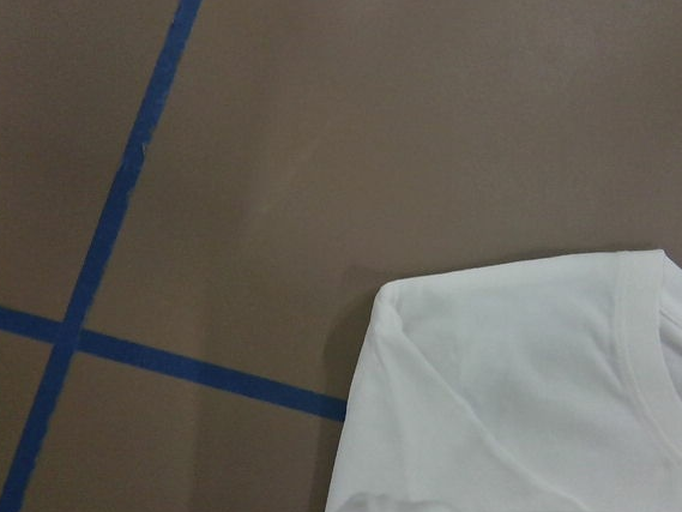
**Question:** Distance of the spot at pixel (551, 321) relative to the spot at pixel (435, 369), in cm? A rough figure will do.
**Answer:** About 6 cm apart.

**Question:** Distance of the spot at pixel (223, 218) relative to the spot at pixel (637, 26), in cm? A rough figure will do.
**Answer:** About 26 cm apart.

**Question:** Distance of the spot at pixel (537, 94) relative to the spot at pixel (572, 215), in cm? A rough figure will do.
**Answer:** About 7 cm apart.

